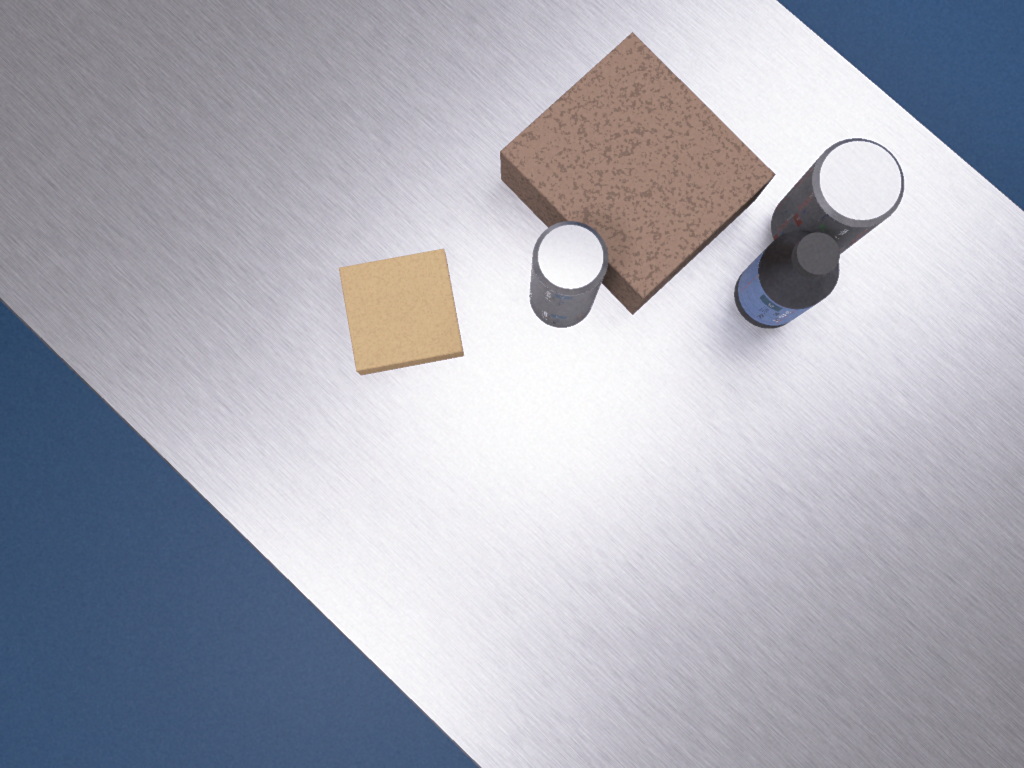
1. Give the depth of the bottle near (788,278) relative to the camera. (Unit: millimetres) No need to be exact. Write numbers in words.
Seven hundred one millimetres.
2. depth of the point at (882,64)
(Unit: millimetres) No need to be exact. Write numbers in words.
One thousand seven hundred twenty-eight millimetres.
3. Depth ordering question: the point at (855,423) in front of the can near (566,273) relative to the camera?
No.
4. How far off is the box near (635,169) from whoever took this picture? (Unit: millimetres) No need to be exact. Write numbers in words.
Seven hundred fifty-six millimetres.
5. Estimate the distance from the camera to the point at (875,539). (Unit: millimetres) No need to be exact. Write numbers in words.
Seven hundred eighty-seven millimetres.
6. the depth at the point at (681,234)? (Unit: millimetres) No need to be exact. Write numbers in words.
Seven hundred forty-nine millimetres.
7. Give me the range from the camera to the point at (586,230). (Unit: millimetres) No need to be exact. Write numbers in words.
Six hundred eighty-one millimetres.
8. distance from the can near (566,273) to the bottle near (788,278)? (Unit: millimetres) No need to be exact. Write numbers in words.
One hundred sixty-two millimetres.
